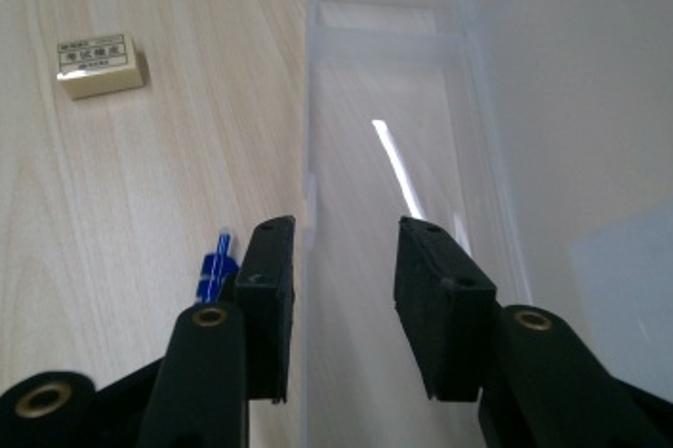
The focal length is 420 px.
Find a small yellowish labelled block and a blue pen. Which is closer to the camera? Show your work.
Small yellowish labelled block: pixel (98, 65), depth ≈ 17.2 cm
Blue pen: pixel (214, 269), depth ≈ 14.5 cm
Depths: 14.5 < 17.2
Answer: blue pen
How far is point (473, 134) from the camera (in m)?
0.187
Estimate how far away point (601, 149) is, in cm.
12.0
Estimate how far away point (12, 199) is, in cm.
16.0
